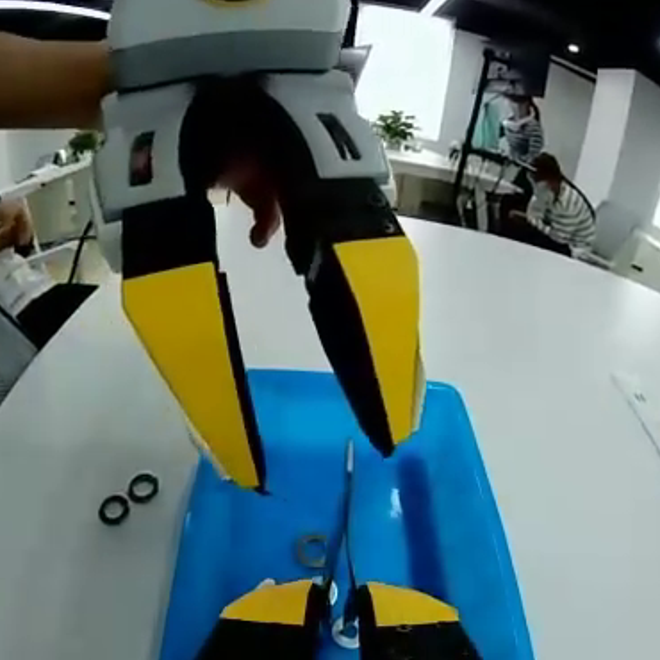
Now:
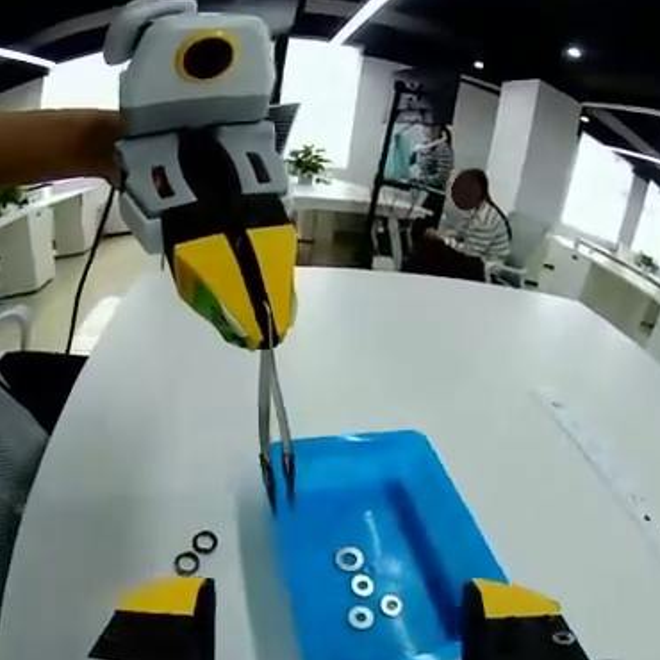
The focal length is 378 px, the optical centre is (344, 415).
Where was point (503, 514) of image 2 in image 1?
[554, 526]
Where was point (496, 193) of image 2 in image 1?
[586, 183]
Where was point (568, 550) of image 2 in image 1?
[628, 591]
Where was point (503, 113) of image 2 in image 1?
[599, 101]
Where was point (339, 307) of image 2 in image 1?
hidden
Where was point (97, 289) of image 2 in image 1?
hidden
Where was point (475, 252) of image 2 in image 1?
[561, 239]
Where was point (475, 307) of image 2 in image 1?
[560, 283]
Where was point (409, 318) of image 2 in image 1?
[478, 274]
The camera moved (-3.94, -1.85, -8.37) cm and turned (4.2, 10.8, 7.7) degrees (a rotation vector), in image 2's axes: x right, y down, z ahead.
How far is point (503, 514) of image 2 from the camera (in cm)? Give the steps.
In image 1: (554, 526)
Lens distortion: too large to triangulate
Estimated depth ≈ 30.1 cm
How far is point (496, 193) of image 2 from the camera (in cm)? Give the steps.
In image 1: (586, 183)
Lens distortion: too large to triangulate
Estimated depth ≈ 344.7 cm
